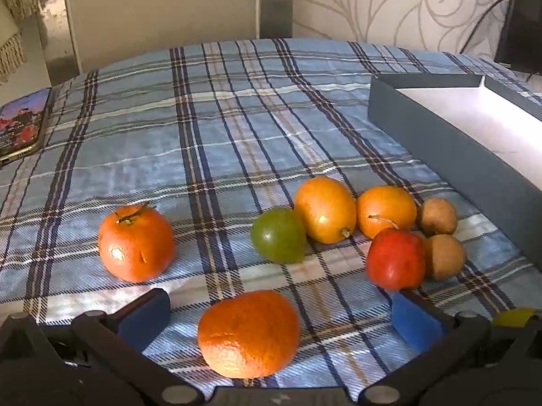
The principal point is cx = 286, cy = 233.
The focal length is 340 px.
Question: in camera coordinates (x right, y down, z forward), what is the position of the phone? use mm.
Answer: (-279, -85, 269)

